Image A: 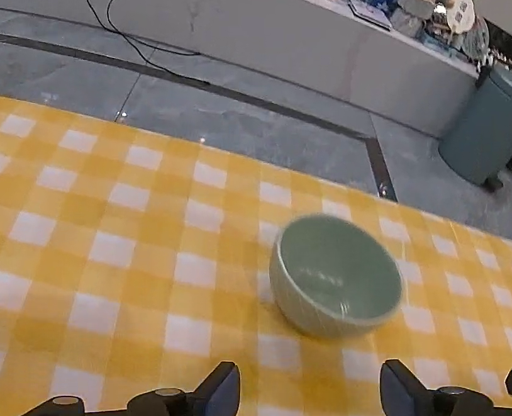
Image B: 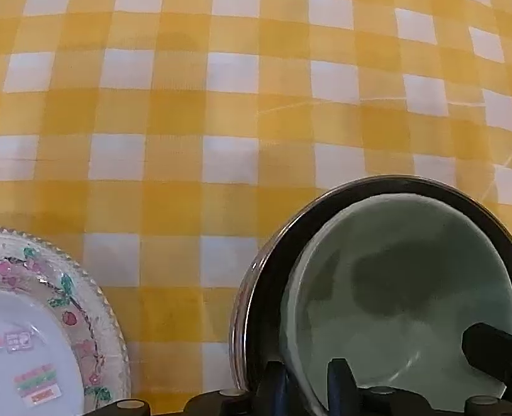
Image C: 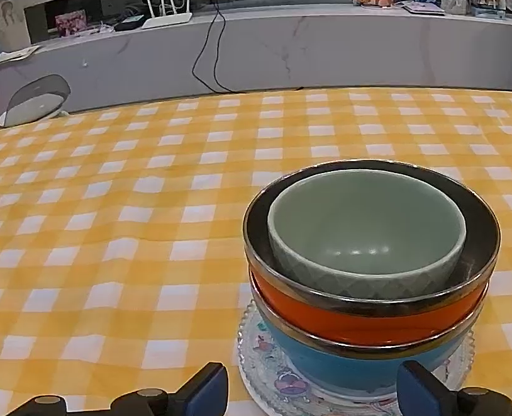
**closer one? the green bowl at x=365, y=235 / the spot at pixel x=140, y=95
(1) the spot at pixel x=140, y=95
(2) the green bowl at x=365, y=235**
2

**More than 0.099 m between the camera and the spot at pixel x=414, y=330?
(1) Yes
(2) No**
1

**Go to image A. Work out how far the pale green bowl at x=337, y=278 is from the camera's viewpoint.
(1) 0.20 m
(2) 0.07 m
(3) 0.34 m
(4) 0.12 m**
3

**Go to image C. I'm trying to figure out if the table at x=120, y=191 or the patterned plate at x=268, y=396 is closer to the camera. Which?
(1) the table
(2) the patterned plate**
2

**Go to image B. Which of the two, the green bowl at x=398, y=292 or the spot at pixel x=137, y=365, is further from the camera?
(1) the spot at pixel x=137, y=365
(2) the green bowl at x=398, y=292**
1

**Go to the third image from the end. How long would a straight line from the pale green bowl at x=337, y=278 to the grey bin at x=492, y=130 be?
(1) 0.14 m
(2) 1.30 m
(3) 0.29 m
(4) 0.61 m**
2

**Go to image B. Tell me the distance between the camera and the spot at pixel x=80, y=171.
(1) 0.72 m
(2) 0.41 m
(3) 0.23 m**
3

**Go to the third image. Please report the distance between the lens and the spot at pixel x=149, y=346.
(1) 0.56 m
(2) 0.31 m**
2

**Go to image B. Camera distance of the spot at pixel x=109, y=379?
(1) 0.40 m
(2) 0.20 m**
2

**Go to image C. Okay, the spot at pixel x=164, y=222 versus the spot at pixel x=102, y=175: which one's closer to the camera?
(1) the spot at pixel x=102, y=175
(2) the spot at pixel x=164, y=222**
2

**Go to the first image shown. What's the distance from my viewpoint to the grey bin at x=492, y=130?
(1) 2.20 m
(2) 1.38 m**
2

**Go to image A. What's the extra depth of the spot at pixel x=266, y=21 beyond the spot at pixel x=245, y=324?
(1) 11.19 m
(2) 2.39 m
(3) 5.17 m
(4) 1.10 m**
4

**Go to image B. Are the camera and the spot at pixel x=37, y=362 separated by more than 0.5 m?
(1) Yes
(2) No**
2

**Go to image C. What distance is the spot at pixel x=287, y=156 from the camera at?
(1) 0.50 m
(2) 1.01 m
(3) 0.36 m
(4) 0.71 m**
1

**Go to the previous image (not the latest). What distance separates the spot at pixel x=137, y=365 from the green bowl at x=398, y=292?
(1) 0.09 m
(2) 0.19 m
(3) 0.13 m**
3

